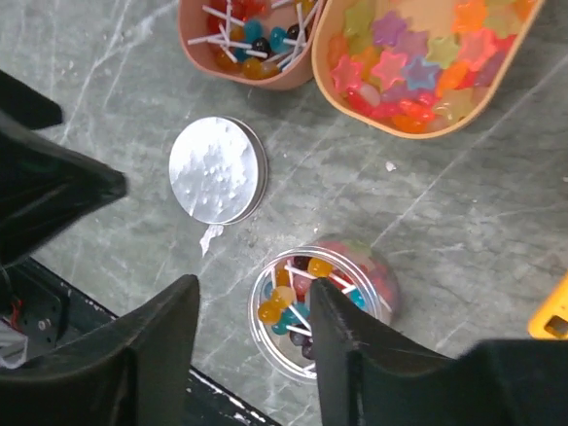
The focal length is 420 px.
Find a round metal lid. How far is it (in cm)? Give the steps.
Position in the image: (219, 158)
Edges: (218, 117), (218, 224)
Span in the image = 224 - 117 = 107 px
Actual span ≈ 8.1 cm
Depth = focal length × actual span / span in the image = 420 × 8.1 / 107 = 31.8 cm
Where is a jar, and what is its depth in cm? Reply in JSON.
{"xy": [362, 276], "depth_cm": 24.1}
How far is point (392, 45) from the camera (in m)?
0.251
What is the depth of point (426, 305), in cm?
27.9
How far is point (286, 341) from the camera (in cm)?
27.3
